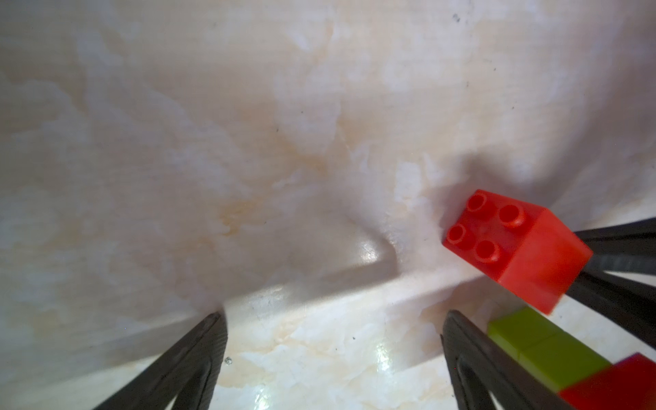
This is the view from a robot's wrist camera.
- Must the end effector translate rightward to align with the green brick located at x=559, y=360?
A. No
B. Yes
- B
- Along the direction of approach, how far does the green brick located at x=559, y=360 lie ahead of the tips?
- 0.006 meters
